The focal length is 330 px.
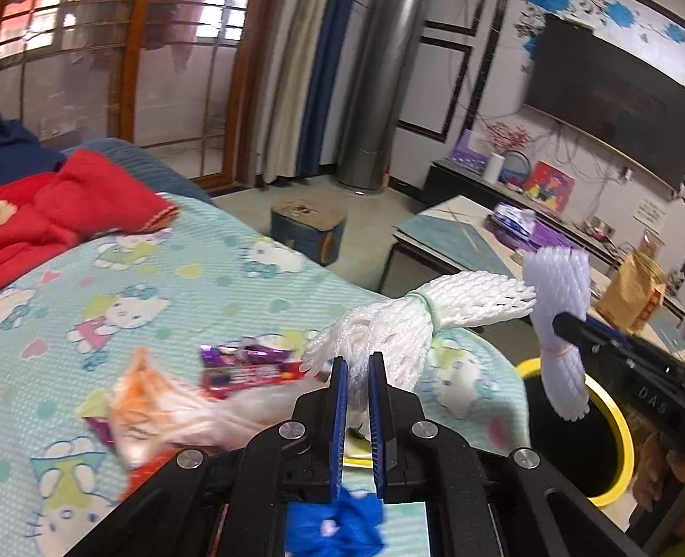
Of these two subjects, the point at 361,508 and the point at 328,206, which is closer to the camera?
the point at 361,508

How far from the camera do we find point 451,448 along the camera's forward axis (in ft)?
0.217

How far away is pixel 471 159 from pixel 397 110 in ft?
2.106

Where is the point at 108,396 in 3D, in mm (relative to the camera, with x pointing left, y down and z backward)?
(198, 96, -211)

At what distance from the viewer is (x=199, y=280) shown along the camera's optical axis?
1.192 feet

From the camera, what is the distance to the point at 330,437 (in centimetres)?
7.6

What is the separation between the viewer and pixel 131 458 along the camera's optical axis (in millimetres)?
160

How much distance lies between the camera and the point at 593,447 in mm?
379

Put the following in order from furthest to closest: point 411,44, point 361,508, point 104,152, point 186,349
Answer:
point 411,44
point 104,152
point 186,349
point 361,508

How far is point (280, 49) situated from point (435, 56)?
113.9cm

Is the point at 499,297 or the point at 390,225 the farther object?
the point at 390,225

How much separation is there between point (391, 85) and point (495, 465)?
239.3 centimetres

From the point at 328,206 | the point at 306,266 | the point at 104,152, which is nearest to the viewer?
the point at 306,266

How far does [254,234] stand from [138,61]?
1507 mm

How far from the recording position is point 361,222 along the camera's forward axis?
6.490ft

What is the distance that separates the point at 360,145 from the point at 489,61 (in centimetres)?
116.7

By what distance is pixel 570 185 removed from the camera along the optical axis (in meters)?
1.732

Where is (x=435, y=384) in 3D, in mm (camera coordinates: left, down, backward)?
(-93, 105, -306)

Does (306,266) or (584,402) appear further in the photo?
(306,266)

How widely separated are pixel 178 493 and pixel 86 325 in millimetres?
316

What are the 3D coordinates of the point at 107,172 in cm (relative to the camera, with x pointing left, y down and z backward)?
(33.2, -15.1, -35.7)

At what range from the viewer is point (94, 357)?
0.776ft

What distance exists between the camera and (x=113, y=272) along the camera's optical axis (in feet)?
1.115
